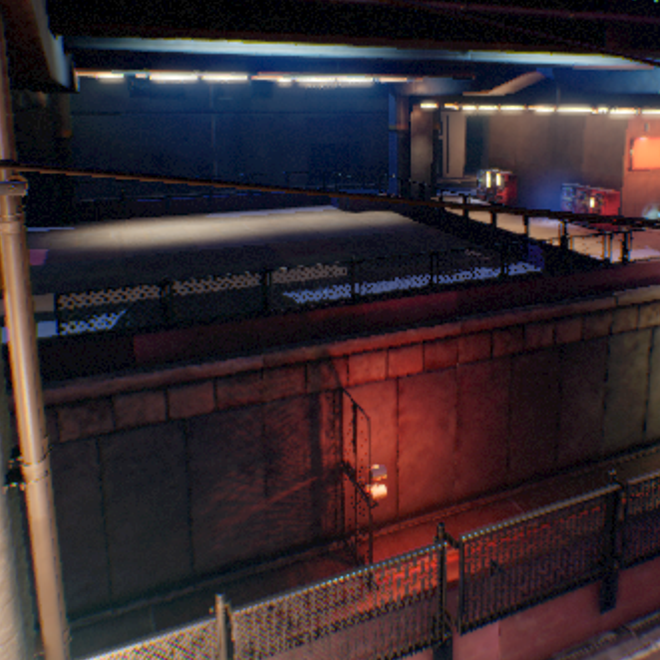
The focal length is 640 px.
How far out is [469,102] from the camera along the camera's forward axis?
32425 millimetres

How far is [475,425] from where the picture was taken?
68.0 feet

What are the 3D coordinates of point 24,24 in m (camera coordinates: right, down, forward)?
(-3.28, -3.33, 6.79)

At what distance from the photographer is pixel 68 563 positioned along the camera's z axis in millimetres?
17603

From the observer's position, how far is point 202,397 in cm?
1727

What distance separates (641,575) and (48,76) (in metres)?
10.3

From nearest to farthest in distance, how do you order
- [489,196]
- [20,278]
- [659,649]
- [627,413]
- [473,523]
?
[20,278] < [659,649] < [473,523] < [627,413] < [489,196]

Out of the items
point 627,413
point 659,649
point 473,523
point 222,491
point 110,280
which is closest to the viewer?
point 659,649

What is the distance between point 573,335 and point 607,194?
12.7 m

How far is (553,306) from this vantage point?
20.1 meters

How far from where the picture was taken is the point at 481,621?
754 centimetres

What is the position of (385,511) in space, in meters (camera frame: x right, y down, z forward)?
(1.81, 5.30, 20.54)

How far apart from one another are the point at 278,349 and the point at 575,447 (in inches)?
463

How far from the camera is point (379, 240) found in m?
29.9

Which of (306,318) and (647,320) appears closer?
(306,318)

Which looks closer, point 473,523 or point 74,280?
point 473,523

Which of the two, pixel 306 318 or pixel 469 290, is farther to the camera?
pixel 469 290

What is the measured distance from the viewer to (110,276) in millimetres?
25015

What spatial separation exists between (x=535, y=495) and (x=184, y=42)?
57.2 ft

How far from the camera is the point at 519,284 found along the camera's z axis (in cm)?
1977

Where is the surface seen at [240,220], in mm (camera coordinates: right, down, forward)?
(-4835, -6256, 35298)

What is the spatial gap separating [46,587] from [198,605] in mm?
11152

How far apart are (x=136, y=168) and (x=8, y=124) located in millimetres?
41716
